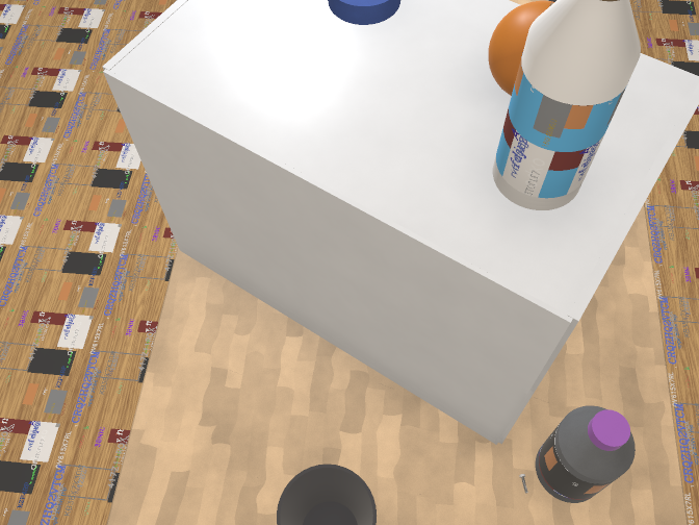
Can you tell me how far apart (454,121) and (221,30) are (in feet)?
0.70

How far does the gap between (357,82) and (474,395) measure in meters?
0.29

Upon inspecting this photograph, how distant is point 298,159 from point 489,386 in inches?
9.90

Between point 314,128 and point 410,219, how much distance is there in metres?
0.11

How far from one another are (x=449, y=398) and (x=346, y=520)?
14.8cm

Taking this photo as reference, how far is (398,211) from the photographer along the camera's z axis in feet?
1.61

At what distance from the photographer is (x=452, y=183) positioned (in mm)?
504

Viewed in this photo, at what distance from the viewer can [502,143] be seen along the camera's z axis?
472mm

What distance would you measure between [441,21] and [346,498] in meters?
0.43

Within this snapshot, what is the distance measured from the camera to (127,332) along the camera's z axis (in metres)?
1.54

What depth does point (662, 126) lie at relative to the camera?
0.53m

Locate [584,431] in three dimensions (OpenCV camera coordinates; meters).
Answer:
(0.193, 0.139, 0.582)

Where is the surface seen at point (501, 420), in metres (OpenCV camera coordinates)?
(0.137, 0.142, 0.635)

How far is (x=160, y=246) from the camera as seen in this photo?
5.432 feet

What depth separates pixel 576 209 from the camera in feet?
1.61

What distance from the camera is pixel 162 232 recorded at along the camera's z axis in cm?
167.4

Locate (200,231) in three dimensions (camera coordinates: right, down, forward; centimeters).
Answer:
(-15.3, -3.2, 71.9)

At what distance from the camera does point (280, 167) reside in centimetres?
51.4
